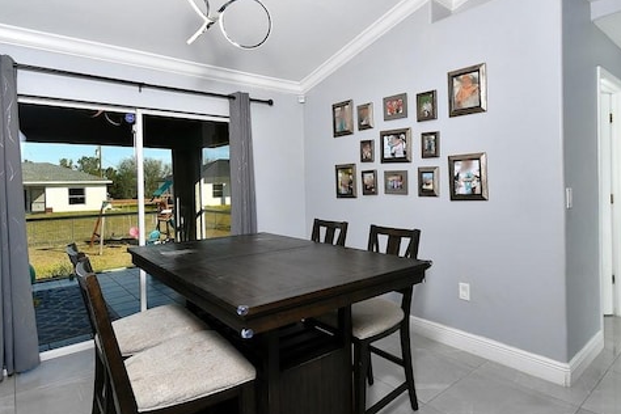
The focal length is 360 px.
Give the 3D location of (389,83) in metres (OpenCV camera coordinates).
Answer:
(0.70, -1.10, 3.12)

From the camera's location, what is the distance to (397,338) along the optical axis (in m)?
2.99

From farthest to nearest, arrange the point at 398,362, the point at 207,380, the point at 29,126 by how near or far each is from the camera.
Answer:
1. the point at 29,126
2. the point at 398,362
3. the point at 207,380

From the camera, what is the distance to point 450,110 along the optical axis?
267 centimetres

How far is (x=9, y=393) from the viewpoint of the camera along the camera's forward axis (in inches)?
93.8

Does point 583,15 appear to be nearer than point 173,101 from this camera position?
Yes

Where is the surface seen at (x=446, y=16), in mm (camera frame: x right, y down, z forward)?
(1107, -1555, 2836)

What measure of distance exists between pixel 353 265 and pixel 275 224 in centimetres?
233

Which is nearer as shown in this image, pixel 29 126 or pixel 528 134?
pixel 528 134

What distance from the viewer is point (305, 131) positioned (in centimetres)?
422

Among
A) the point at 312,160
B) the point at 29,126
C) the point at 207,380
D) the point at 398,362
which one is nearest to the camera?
the point at 207,380

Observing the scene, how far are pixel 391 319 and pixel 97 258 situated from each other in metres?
2.63

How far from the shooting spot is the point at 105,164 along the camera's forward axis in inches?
122

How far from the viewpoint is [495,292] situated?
2.54m

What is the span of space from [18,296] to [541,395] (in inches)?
133

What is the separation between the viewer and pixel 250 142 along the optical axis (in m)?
3.72

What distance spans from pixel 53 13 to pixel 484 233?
3375 millimetres

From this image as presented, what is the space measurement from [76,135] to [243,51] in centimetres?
157

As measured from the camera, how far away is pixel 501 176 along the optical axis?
244 centimetres

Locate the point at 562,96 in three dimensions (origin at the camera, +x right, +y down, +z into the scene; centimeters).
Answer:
(153, -67, 211)

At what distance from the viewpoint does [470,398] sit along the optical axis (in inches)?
83.9

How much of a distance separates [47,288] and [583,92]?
4.35 m

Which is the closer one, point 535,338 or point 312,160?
point 535,338
